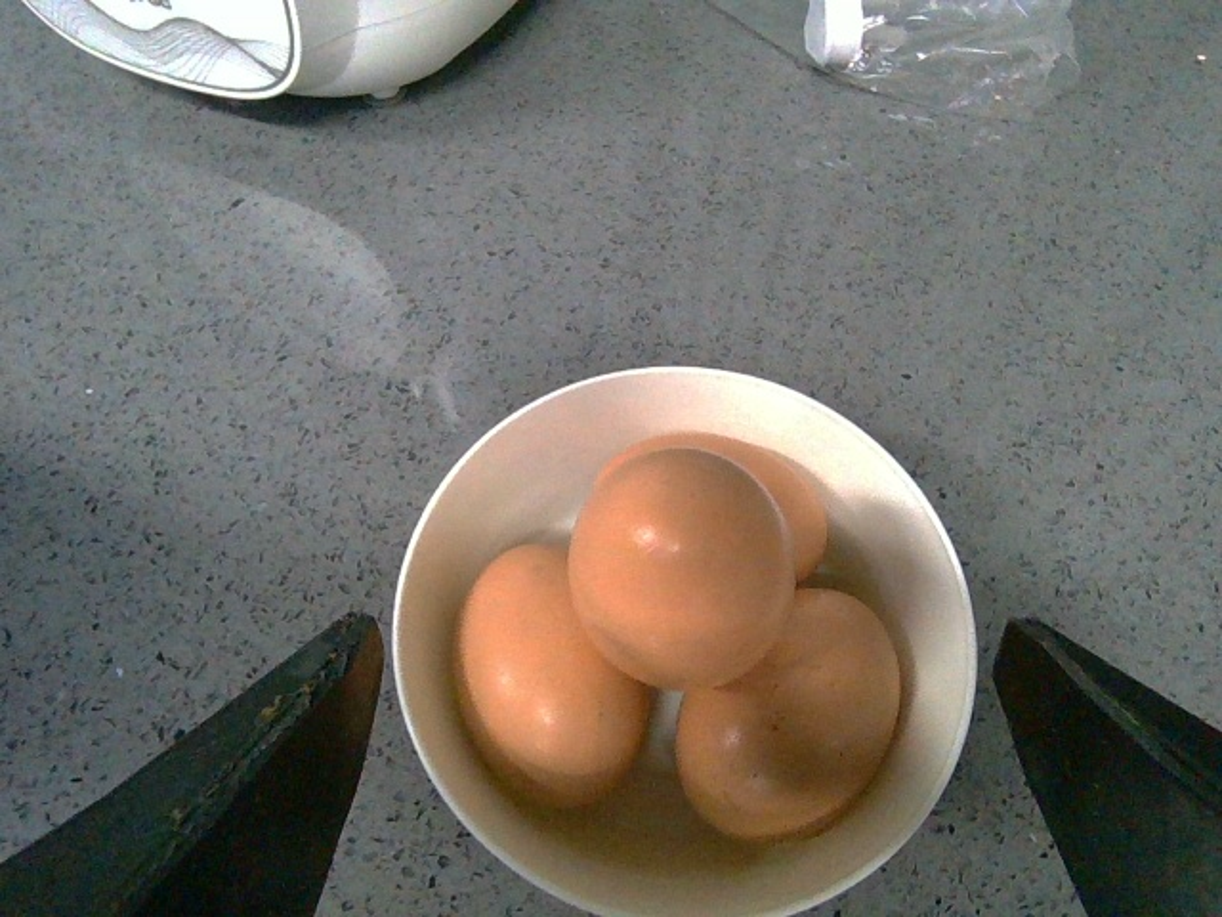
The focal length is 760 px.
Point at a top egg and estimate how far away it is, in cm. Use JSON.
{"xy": [682, 566], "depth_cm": 12.3}
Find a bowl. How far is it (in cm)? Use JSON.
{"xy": [499, 469], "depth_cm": 17.4}
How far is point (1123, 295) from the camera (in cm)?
25.4
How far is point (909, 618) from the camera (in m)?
0.16
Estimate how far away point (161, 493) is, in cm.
22.1
